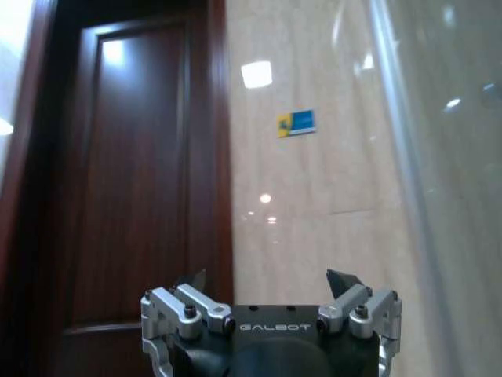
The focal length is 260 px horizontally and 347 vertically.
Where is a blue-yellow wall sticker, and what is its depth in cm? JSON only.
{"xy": [293, 123], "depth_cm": 81.5}
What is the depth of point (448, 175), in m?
0.651
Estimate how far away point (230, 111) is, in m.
0.845
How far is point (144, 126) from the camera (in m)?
0.980
